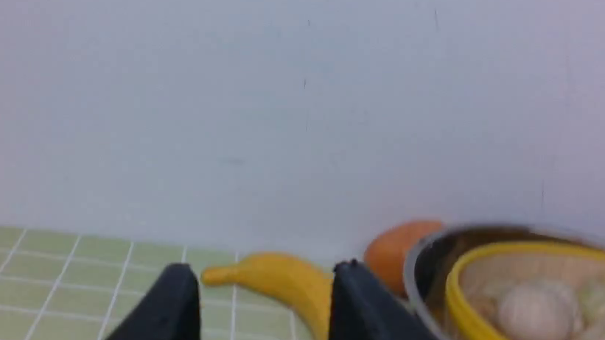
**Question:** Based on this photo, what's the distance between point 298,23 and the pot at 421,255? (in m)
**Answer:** 0.197 m

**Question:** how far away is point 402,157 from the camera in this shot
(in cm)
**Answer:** 56.2 cm

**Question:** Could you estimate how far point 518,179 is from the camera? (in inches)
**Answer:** 23.0 in

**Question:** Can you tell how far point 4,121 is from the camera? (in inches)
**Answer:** 20.1 in

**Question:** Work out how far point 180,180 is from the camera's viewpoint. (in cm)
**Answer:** 55.1 cm

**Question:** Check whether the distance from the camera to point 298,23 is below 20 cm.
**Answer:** no

